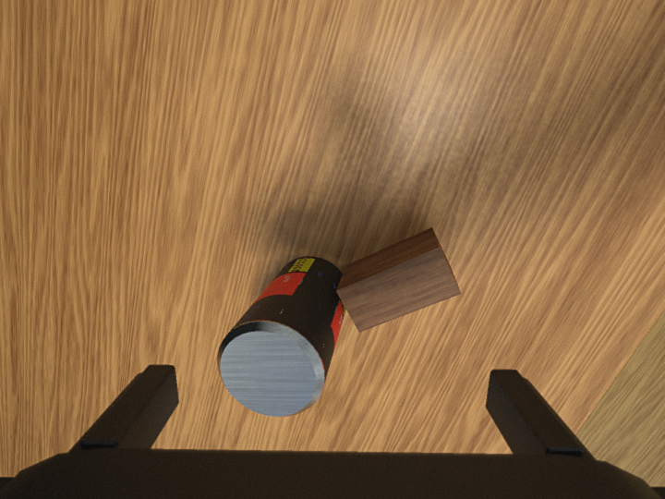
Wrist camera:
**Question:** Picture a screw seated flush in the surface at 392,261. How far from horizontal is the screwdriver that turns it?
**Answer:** 0°.

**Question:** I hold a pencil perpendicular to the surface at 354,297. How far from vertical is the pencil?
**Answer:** 0°.

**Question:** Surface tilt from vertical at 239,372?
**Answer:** 90°.

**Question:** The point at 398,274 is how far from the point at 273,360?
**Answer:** 10.1 cm.

